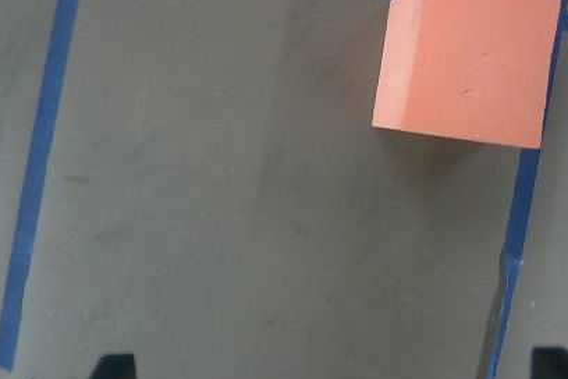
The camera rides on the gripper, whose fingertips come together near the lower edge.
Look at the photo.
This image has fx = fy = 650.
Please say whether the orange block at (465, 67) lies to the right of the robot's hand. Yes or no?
Yes.
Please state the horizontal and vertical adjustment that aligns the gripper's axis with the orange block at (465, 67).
6cm to the right, 7cm up.
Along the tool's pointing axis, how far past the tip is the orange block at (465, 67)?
11cm.
